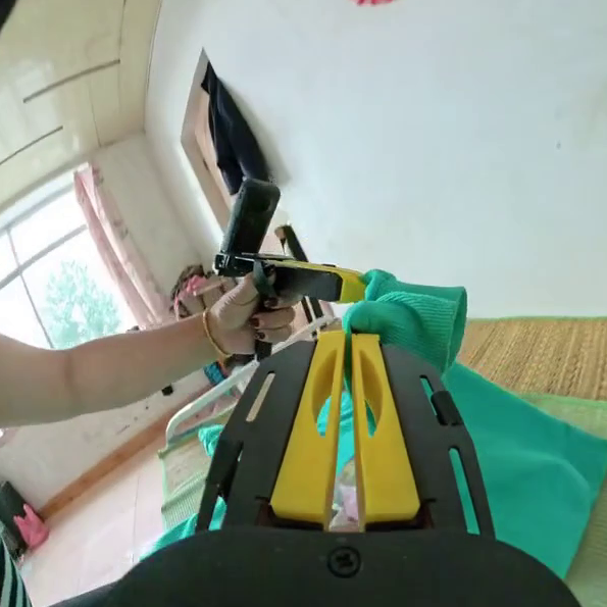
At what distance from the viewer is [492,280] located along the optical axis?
75.0cm

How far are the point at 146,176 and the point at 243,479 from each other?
4.402m

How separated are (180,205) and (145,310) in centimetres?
139.4

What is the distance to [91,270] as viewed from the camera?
3.156 meters

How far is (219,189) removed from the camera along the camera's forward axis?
2.568 meters

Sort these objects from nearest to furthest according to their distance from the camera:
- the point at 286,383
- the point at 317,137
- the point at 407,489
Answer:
the point at 407,489 < the point at 286,383 < the point at 317,137

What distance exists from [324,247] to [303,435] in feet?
4.531

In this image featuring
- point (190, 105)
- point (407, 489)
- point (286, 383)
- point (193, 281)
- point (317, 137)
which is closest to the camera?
point (407, 489)

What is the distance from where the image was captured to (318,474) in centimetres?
6.1

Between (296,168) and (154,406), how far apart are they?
3300 millimetres

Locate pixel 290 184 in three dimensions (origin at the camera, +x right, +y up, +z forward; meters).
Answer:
(-0.077, 0.610, 1.407)

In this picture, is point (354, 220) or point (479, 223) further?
point (354, 220)

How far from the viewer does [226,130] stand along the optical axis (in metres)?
1.501

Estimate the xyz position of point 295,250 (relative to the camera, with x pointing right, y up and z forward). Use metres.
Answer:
(-0.049, 0.305, 1.636)

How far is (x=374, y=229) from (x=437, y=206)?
303mm

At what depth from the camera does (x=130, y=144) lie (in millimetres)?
3358

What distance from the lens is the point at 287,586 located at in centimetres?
3.4

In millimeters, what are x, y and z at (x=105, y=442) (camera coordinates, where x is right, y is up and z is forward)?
(-2653, -1681, 2958)

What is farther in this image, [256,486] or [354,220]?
[354,220]

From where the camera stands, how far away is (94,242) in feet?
10.205

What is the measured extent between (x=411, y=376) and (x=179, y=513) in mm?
856

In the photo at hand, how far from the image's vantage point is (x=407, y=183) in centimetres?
86.4

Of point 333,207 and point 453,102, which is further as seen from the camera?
point 333,207
